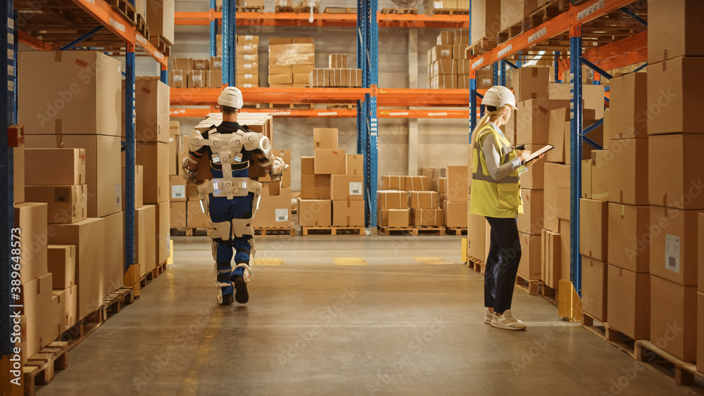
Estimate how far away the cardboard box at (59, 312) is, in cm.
408.6
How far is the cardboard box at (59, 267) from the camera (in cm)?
421.9
